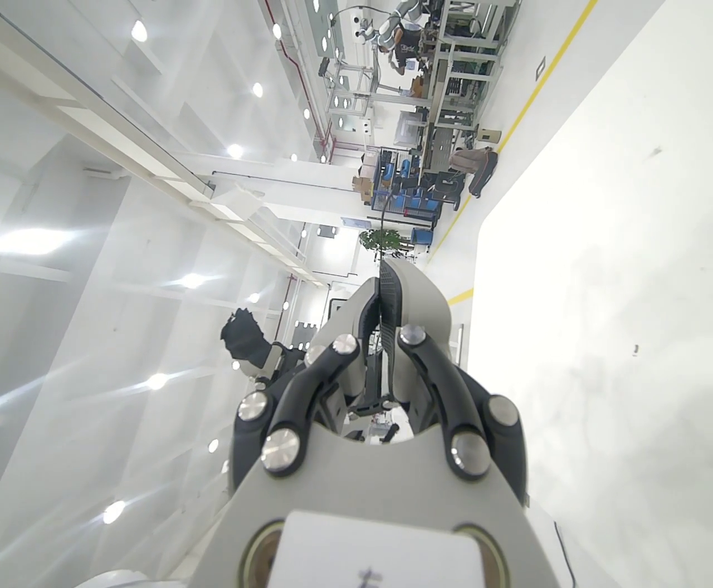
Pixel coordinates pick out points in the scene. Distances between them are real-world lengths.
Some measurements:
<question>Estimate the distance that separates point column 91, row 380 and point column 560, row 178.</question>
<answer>Around 587.5 cm.</answer>
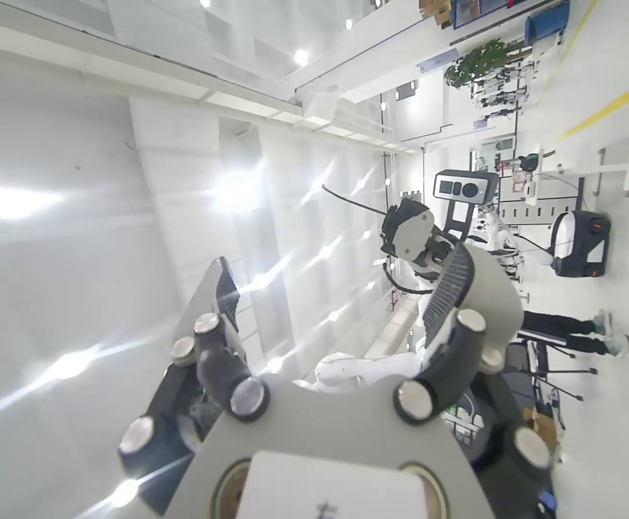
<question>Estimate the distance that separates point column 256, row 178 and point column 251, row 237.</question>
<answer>Around 105.2 cm.</answer>
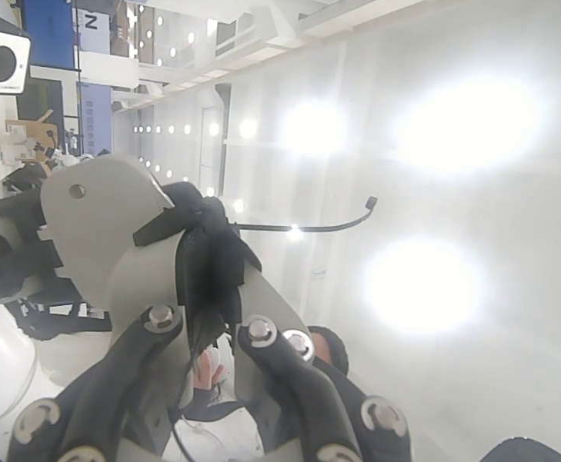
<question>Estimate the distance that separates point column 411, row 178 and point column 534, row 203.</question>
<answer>Around 84.2 cm.</answer>
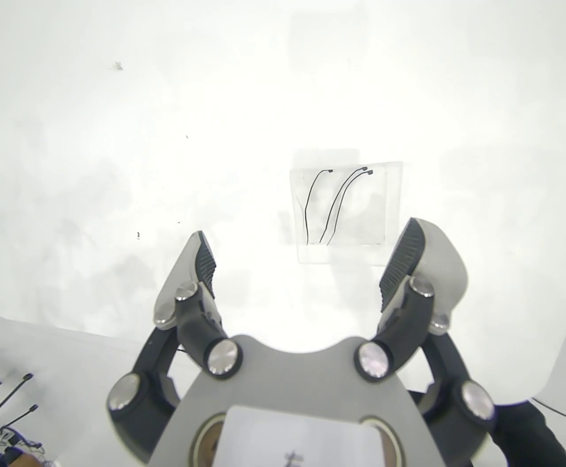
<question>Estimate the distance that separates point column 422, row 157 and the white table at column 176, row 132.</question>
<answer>Around 26.7 cm.</answer>
